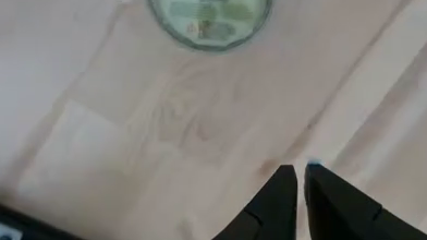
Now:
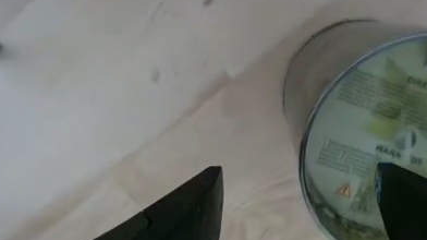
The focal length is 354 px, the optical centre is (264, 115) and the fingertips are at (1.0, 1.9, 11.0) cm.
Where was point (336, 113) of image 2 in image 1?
out of view
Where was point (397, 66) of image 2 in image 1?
out of view
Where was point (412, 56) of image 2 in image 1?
out of view
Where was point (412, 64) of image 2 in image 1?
out of view
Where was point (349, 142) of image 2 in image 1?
[183, 0]
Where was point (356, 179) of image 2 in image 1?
[195, 20]
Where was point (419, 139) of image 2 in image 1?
out of view
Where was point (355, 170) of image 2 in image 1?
[193, 15]
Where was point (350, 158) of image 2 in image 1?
[187, 9]
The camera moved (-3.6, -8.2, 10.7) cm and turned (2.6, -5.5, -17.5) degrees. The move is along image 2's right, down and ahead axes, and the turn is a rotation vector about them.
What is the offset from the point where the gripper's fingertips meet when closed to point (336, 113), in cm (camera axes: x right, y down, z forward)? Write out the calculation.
Match in image 1: out of view, so can't triangulate
Depth by eye ≈ 11.8 cm
Right of the camera = (x - centre x) * depth / focal length = (336 - 264) * 11.8 / 354 = 2.4 cm
Down from the camera = (y - centre y) * depth / focal length = (113 - 115) * 11.8 / 354 = -0.1 cm
From the fingertips = (right, down, depth) - fingertips = (2.4, -0.1, 11.8) - (1.0, 1.9, 11.0) = (1.4, -2.0, 0.8) cm
Between the fingers? maybe
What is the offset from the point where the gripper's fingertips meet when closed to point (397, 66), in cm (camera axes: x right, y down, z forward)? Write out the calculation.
Match in image 1: out of view, so can't triangulate
Depth by eye ≈ 11.4 cm
Right of the camera = (x - centre x) * depth / focal length = (397 - 264) * 11.4 / 354 = 4.3 cm
Down from the camera = (y - centre y) * depth / focal length = (66 - 115) * 11.4 / 354 = -1.6 cm
From the fingertips = (right, down, depth) - fingertips = (4.3, -1.6, 11.4) - (1.0, 1.9, 11.0) = (3.3, -3.5, 0.4) cm
Between the fingers? no
